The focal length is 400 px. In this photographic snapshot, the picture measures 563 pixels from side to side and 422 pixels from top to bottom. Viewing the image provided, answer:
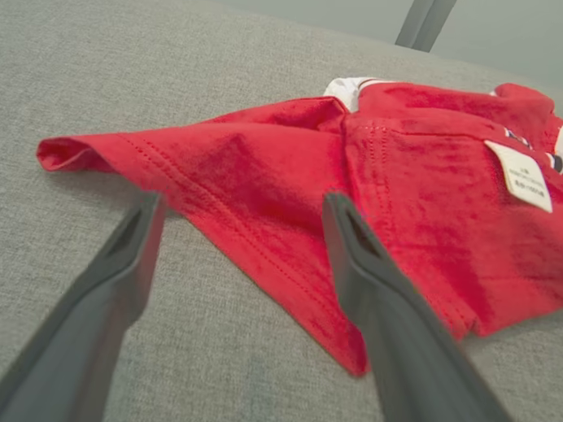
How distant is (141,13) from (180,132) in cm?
22.4

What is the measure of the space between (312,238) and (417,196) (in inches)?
1.93

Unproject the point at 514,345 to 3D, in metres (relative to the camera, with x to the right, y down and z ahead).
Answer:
(0.101, 0.059, 0.188)

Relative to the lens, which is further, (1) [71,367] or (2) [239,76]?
(2) [239,76]

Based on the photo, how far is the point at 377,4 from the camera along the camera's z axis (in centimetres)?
67.0

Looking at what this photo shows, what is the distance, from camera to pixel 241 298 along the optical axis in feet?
0.56

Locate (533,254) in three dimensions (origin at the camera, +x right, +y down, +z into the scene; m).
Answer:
(0.102, 0.017, 0.175)

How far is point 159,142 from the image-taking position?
0.16m

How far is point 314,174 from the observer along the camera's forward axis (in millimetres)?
182

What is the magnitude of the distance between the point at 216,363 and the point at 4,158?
145mm

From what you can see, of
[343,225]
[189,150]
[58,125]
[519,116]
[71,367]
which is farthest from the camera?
[519,116]

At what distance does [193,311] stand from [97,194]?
0.07 m

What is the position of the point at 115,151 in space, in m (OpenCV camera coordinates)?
(-0.070, -0.025, 0.158)

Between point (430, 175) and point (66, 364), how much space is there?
0.527ft

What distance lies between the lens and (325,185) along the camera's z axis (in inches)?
7.16

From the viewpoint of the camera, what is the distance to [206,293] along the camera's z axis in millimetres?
166

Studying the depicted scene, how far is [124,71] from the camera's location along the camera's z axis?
0.25 meters

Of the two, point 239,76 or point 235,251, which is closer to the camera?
point 235,251

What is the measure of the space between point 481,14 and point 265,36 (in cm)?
52.5

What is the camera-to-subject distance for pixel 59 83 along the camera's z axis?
230mm

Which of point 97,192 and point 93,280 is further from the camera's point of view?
point 97,192

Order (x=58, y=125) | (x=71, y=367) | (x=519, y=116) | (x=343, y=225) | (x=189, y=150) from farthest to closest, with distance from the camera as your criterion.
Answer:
(x=519, y=116) > (x=58, y=125) > (x=189, y=150) > (x=343, y=225) > (x=71, y=367)

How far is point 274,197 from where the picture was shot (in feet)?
0.59
